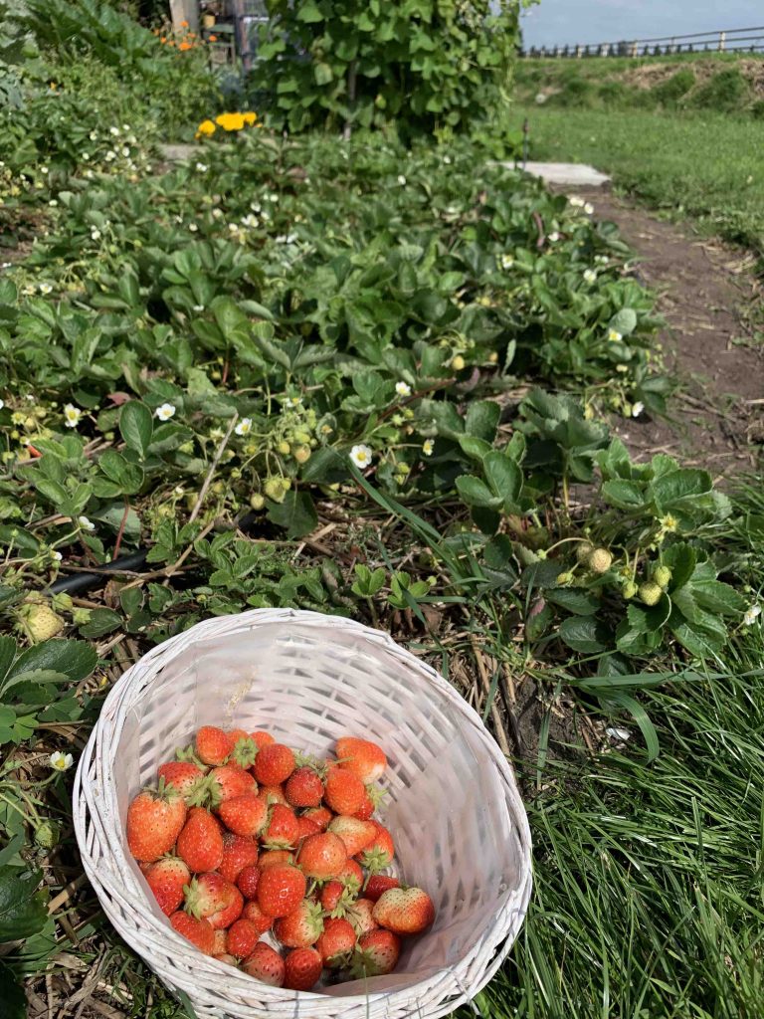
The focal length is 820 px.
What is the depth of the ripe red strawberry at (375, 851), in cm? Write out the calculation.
Edges: (390, 835), (367, 872)
Real size ≈ 2.8 cm
Size in the image = sqrt((390 - 367)^2 + (872 - 835)^2) = 44 px
Distance = focal length * real size / size in the image = 820 * 2.8 / 44 = 52.2 cm
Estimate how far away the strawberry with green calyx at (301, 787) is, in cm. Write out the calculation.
Edges: (303, 767), (303, 808)
Real size ≈ 2.6 cm
Size in the image = 808 - 767 = 41 px
Distance = focal length * real size / size in the image = 820 * 2.6 / 41 = 52.0 cm
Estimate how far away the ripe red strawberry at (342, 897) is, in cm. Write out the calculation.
Edges: (344, 876), (344, 918)
Real size ≈ 2.5 cm
Size in the image = 918 - 876 = 42 px
Distance = focal length * real size / size in the image = 820 * 2.5 / 42 = 48.8 cm
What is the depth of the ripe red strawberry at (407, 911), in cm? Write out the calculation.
Edges: (372, 912), (434, 912)
Real size ≈ 3.7 cm
Size in the image = 434 - 372 = 62 px
Distance = focal length * real size / size in the image = 820 * 3.7 / 62 = 48.9 cm
